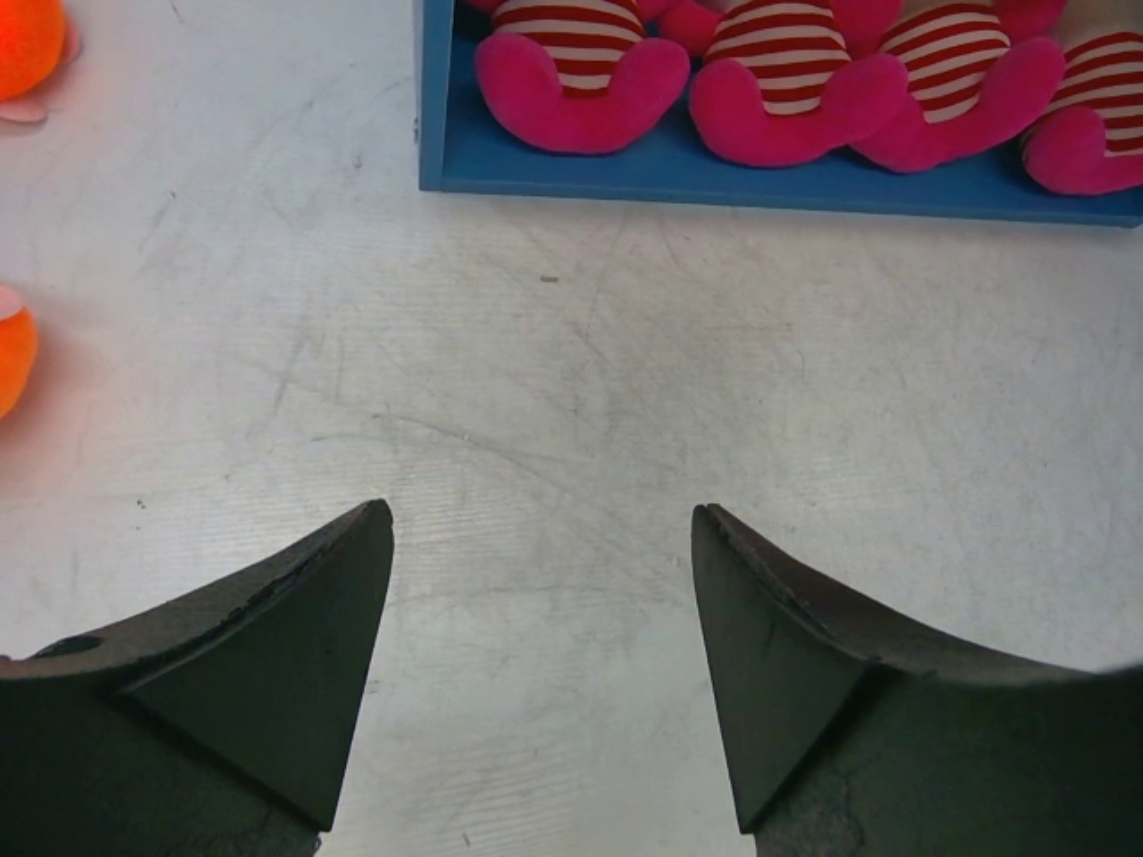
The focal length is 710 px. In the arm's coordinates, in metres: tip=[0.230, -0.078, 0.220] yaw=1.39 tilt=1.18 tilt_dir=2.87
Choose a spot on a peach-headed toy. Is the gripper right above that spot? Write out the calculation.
Peach-headed toy: pixel (38, 31)
Going straight down, the gripper lands at: (468, 588)
Error right in the image ≈ -0.222 m
Error up in the image ≈ 0.252 m
Image right, in the arm's axes = (cos(yaw), sin(yaw)) = (cos(1.39), sin(1.39)) = (0.180, 0.984)
Image up, in the arm's axes = (-sin(yaw), cos(yaw)) = (-0.984, 0.180)
Move = error right · image right + error up · image up = -0.222 · (0.180, 0.984) + 0.252 · (-0.984, 0.180) = (-0.288, -0.173) m
Target = tip + move = (0.230, -0.078) + (-0.288, -0.173) = (-0.058, -0.251) m
Length of the move = √((-0.288)² + (-0.173)²) = 0.336 m
Lined up (within 0.02 m)? 0.336 ≥ 0.02, so no
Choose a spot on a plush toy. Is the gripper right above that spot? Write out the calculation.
Plush toy: pixel (986, 70)
Going straight down, the gripper lands at: (468, 588)
Error right in the image ≈ 0.266 m
Error up in the image ≈ 0.284 m
Image right, in the arm's axes = (cos(yaw), sin(yaw)) = (cos(1.39), sin(1.39)) = (0.180, 0.984)
Image up, in the arm's axes = (-sin(yaw), cos(yaw)) = (-0.984, 0.180)
Move = error right · image right + error up · image up = 0.266 · (0.180, 0.984) + 0.284 · (-0.984, 0.180) = (-0.232, 0.313) m
Target = tip + move = (0.230, -0.078) + (-0.232, 0.313) = (-0.002, 0.235) m
Length of the move = √((-0.232)² + 0.313²) = 0.390 m
Lined up (within 0.02 m)? 0.390 ≥ 0.02, so no
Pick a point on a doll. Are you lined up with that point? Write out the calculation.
Doll: pixel (574, 75)
Going straight down, the gripper lands at: (468, 588)
Error right in the image ≈ 0.034 m
Error up in the image ≈ 0.248 m
Image right, in the arm's axes = (cos(yaw), sin(yaw)) = (cos(1.39), sin(1.39)) = (0.180, 0.984)
Image up, in the arm's axes = (-sin(yaw), cos(yaw)) = (-0.984, 0.180)
Move = error right · image right + error up · image up = 0.034 · (0.180, 0.984) + 0.248 · (-0.984, 0.180) = (-0.238, 0.078) m
Target = tip + move = (0.230, -0.078) + (-0.238, 0.078) = (-0.008, 0.000) m
Length of the move = √((-0.238)² + 0.078²) = 0.250 m
Lined up (within 0.02 m)? 0.250 ≥ 0.02, so no
